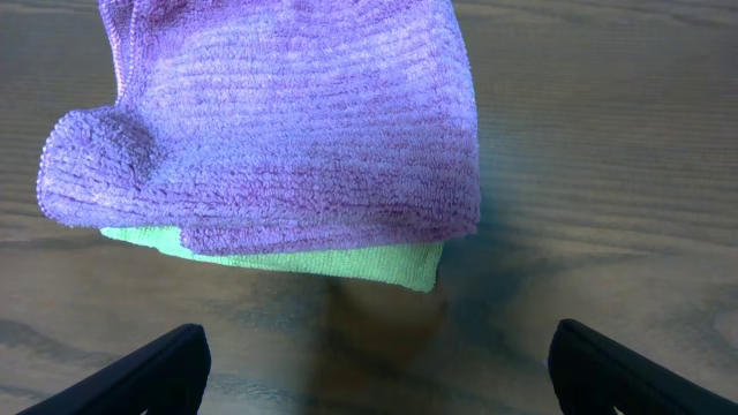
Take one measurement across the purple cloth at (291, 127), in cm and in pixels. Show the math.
Physical span ≈ 15.6 cm
Edges: (55, 127), (476, 127)
Span in pixels = 476 − 55 = 421 px
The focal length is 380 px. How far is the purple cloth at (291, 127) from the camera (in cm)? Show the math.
Distance = focal length × physical span ÷ span in pixels = 380 × 15.6 ÷ 421 = 14.1 cm
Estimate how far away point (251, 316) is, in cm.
18.9
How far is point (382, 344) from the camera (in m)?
0.182
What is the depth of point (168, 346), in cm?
8.0
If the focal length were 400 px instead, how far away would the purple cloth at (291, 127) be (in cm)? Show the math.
Distance = focal length × physical span ÷ span in pixels = 400 × 15.6 ÷ 421 = 14.8 cm
